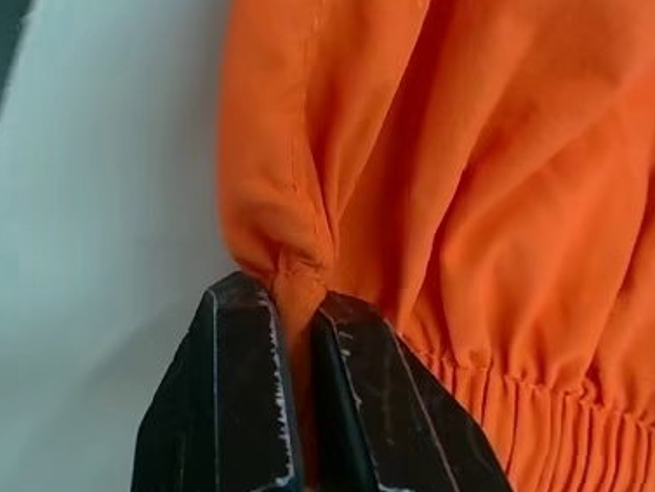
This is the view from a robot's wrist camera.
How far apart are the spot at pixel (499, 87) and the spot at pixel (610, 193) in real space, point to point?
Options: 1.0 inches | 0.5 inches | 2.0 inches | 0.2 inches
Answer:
1.0 inches
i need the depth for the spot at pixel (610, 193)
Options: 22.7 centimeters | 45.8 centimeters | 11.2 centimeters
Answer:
11.2 centimeters
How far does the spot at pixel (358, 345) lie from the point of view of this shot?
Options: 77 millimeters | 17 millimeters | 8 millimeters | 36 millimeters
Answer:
77 millimeters
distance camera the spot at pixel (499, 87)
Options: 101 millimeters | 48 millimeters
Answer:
101 millimeters
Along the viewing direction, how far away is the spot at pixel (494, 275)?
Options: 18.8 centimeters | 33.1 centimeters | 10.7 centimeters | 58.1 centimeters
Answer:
10.7 centimeters
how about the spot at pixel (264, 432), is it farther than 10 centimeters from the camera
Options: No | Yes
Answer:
No
